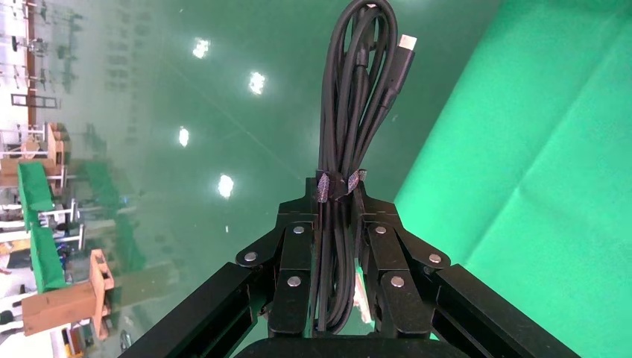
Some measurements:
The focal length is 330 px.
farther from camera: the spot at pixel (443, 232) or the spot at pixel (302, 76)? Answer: the spot at pixel (302, 76)
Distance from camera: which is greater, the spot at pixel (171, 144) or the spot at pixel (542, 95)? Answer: the spot at pixel (171, 144)
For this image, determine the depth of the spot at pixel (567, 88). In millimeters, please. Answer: roughly 281mm
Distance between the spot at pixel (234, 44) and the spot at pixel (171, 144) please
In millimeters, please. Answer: roughly 374mm
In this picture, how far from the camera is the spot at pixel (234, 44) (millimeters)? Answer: roughly 632mm
